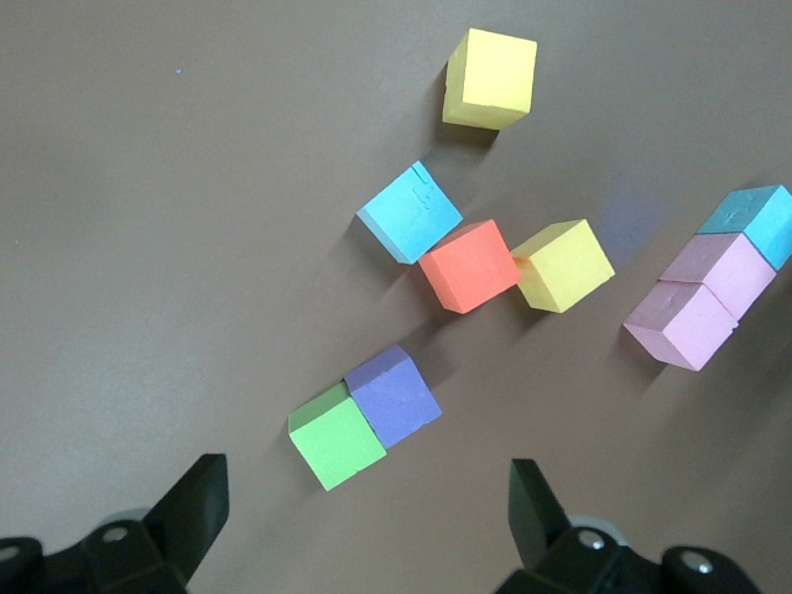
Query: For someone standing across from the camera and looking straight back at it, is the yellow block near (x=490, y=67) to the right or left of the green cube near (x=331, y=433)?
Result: Left
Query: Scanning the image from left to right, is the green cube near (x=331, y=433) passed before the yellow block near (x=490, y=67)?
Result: Yes
